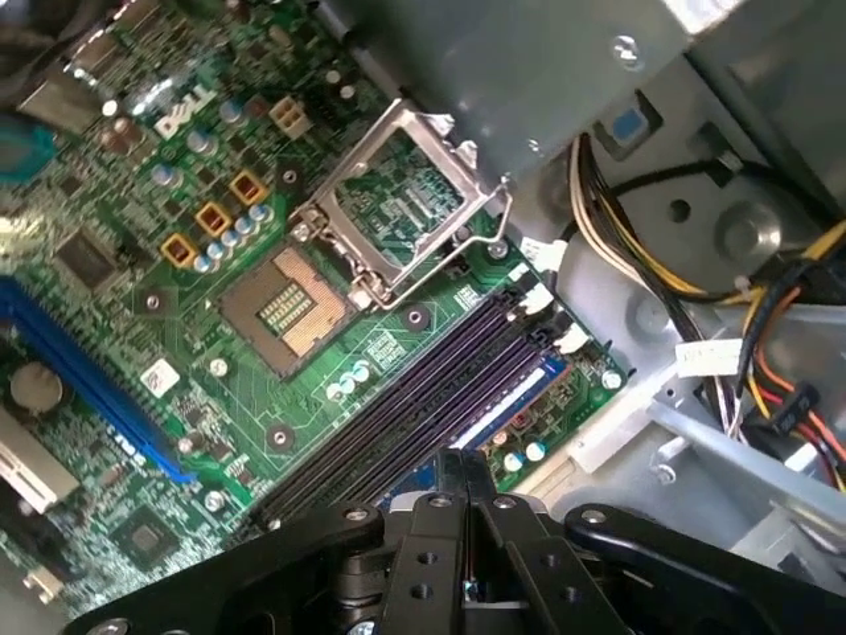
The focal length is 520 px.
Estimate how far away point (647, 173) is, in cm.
21.9
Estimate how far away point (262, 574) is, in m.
0.089
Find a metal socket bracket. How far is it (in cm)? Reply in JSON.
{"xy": [380, 277], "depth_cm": 20.7}
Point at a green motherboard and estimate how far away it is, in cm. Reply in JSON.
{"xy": [148, 238], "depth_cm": 20.7}
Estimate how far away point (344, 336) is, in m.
0.212
